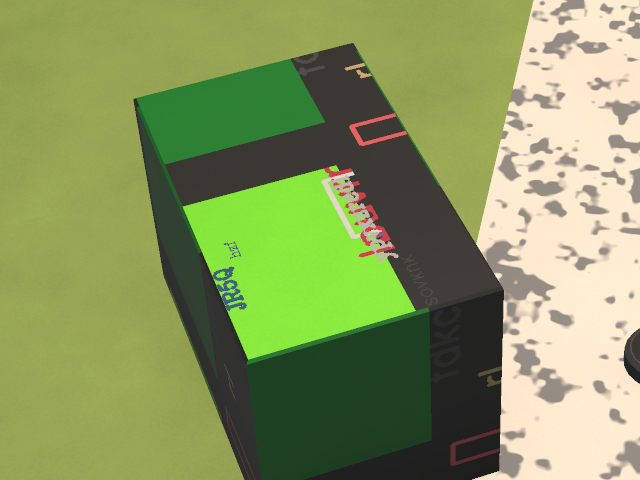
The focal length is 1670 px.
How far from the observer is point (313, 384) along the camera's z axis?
0.43 meters

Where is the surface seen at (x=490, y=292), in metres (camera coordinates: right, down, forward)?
(0.044, 0.014, 0.433)

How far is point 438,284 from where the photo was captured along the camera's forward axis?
43.5 centimetres

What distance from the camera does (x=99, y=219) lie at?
1.890ft

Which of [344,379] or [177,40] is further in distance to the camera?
[177,40]

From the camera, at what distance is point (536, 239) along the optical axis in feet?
1.82

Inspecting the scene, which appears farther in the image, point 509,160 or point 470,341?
point 509,160

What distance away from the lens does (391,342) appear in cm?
43.3

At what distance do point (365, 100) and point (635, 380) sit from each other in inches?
4.65

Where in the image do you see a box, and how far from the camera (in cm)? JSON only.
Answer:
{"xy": [323, 276], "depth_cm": 44.0}

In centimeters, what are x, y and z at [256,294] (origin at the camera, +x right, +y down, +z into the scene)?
(-1.7, 1.4, 43.7)

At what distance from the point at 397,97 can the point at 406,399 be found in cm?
19.1

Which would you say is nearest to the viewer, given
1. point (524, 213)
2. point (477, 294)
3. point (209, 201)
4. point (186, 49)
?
point (477, 294)

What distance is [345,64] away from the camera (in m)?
0.51

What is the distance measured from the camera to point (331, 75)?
50.2 cm

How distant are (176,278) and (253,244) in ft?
0.24

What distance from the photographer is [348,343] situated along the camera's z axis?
427 millimetres

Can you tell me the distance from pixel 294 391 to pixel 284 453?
0.93 inches
